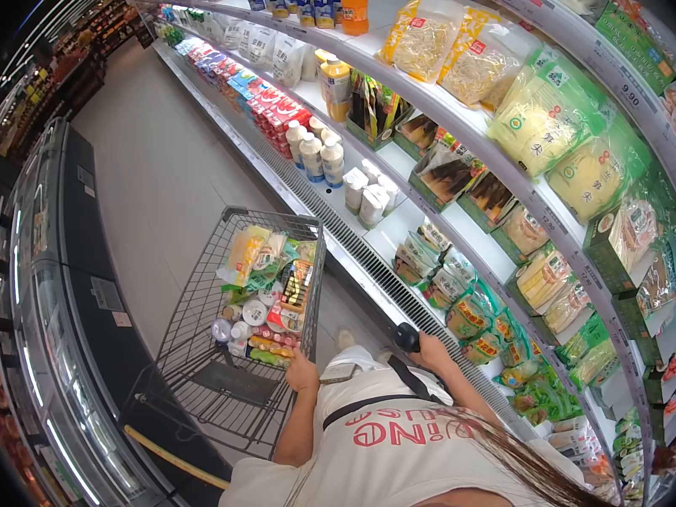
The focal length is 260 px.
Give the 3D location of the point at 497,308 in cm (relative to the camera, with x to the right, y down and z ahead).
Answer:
(55.8, 19.2, 77.4)

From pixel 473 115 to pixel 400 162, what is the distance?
36.8cm

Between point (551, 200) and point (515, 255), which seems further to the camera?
point (515, 255)

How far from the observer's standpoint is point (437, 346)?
1.748 feet

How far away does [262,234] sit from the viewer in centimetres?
92.5

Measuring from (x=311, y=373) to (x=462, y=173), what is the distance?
1.961 feet

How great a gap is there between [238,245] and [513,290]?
0.914 m

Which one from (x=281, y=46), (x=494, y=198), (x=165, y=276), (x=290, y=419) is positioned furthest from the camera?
(x=165, y=276)

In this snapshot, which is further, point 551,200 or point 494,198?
point 494,198

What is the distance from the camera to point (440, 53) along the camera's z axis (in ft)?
1.174

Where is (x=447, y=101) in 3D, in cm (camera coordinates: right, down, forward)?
(19.8, -28.3, 39.1)

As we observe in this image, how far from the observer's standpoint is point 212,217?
1.694 meters

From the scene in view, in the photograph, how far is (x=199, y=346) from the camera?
2.759 ft

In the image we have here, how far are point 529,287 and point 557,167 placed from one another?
0.385m

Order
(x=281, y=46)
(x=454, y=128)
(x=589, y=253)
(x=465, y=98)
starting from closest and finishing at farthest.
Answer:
(x=589, y=253) < (x=465, y=98) < (x=454, y=128) < (x=281, y=46)

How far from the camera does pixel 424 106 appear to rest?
42.7 cm

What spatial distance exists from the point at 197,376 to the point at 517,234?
42.67 inches

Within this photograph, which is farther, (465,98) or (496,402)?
(496,402)

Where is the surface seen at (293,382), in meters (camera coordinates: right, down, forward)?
(-0.110, 0.313, 0.571)

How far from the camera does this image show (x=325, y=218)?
3.728 ft

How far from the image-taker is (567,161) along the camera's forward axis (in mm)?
285

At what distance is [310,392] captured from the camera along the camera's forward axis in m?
0.549

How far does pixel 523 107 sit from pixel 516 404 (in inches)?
44.54
